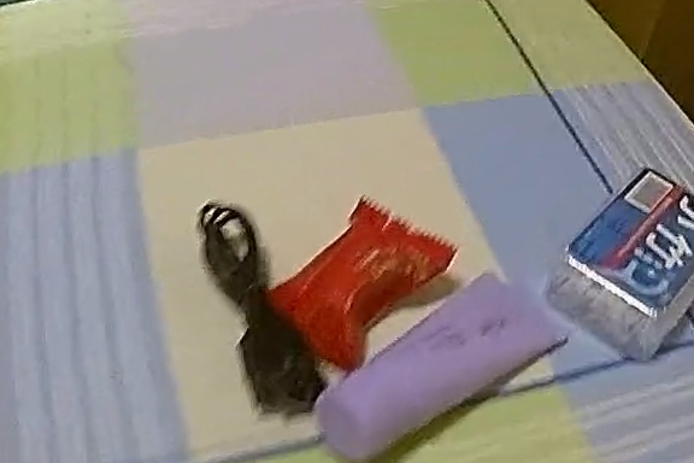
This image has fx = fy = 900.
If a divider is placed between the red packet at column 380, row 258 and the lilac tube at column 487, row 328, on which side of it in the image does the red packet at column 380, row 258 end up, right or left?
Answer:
Left
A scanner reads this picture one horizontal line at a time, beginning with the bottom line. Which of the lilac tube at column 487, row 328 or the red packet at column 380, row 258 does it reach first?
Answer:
The lilac tube
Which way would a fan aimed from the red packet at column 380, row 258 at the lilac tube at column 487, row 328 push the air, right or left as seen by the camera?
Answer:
Right
